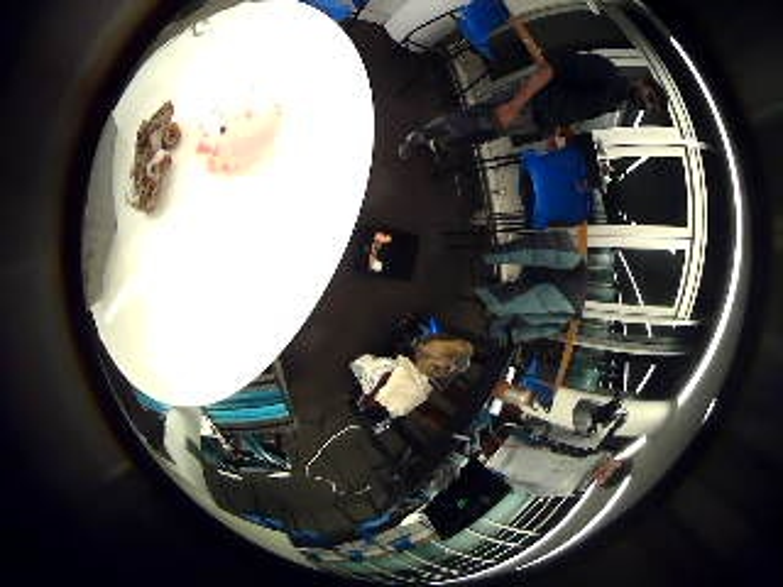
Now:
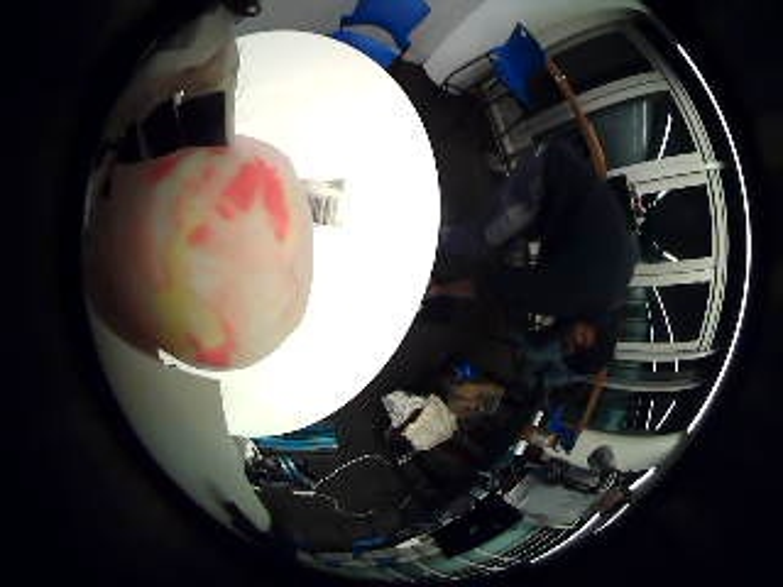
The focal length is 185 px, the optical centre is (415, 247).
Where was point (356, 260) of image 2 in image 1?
[268, 184]
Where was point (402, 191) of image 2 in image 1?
[326, 113]
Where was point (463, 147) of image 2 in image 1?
[422, 103]
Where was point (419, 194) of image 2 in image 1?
[346, 116]
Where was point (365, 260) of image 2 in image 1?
[279, 184]
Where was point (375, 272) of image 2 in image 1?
[290, 197]
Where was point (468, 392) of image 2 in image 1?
[436, 350]
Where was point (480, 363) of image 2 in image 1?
[444, 319]
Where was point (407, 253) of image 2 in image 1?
[329, 176]
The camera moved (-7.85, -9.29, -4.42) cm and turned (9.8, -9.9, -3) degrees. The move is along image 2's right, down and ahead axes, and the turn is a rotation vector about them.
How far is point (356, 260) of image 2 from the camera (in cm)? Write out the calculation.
In image 1: (268, 184)
Lens distortion: too large to triangulate
Depth ~ 33.9 cm
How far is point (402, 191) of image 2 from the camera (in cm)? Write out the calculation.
In image 1: (326, 113)
Lens distortion: too large to triangulate
Depth ~ 40.0 cm
